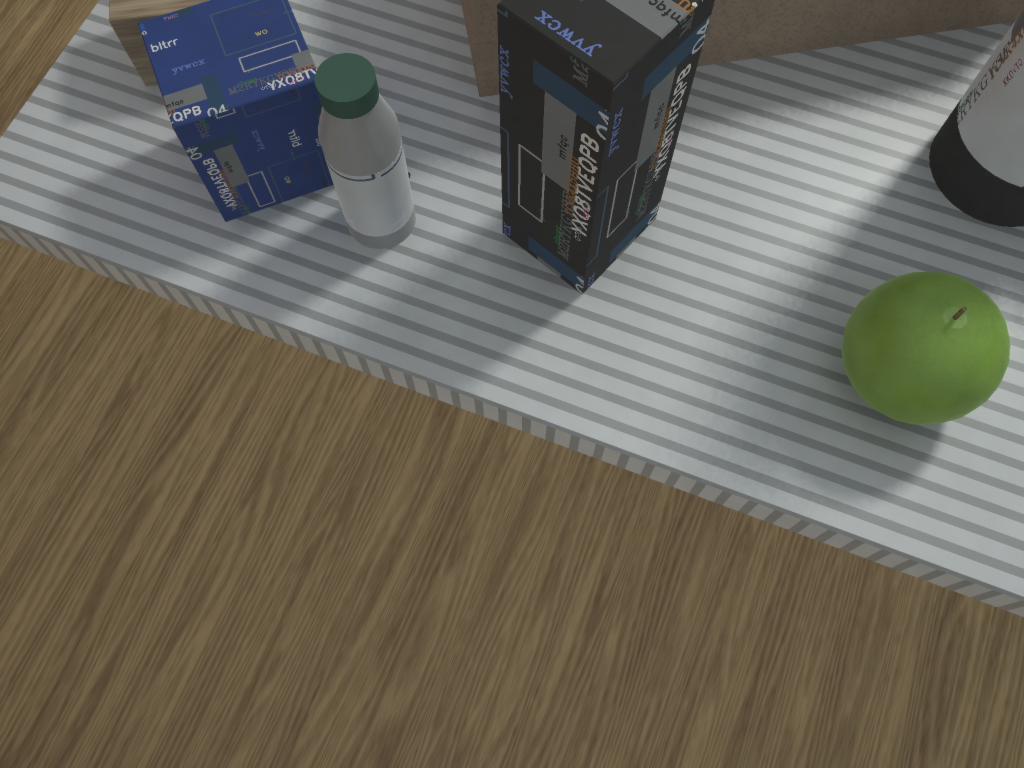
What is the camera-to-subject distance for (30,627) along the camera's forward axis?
1272 mm

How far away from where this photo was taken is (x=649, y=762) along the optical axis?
120.5 cm

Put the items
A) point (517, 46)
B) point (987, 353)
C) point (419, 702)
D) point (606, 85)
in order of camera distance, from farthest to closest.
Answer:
point (419, 702) > point (987, 353) > point (517, 46) > point (606, 85)

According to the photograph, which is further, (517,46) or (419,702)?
(419,702)

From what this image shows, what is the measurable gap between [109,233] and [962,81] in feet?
1.849

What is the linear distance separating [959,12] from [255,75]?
46.0 cm

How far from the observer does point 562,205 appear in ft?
1.570

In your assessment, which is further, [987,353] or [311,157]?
[311,157]

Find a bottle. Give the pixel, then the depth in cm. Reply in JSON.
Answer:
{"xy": [364, 152], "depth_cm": 47.0}

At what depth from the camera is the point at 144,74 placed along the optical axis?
23.33 inches

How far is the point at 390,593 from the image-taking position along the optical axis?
4.225 feet

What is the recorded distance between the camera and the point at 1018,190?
1.735 feet

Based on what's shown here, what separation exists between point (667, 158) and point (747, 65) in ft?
0.522

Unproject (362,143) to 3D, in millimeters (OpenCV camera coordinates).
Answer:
(-77, -124, 465)

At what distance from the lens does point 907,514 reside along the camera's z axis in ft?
1.626

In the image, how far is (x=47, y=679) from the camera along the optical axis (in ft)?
4.090

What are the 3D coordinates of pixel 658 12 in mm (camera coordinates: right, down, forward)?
(62, -158, 383)

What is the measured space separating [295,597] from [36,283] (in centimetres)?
68.7
